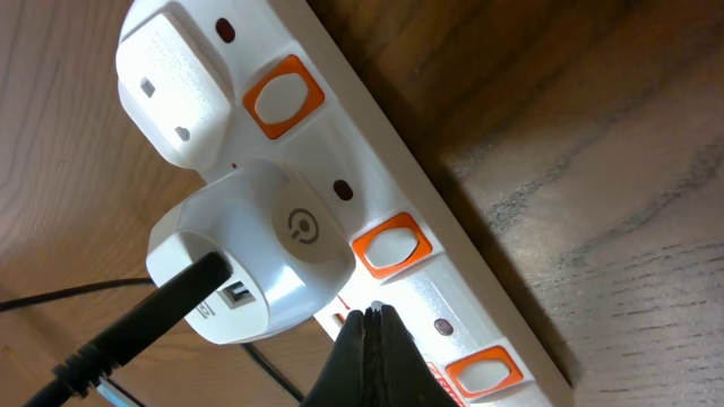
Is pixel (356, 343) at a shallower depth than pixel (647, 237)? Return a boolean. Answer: true
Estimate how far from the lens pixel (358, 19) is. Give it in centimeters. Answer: 10.7 centimetres
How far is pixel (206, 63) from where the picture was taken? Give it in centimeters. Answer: 10.3 centimetres
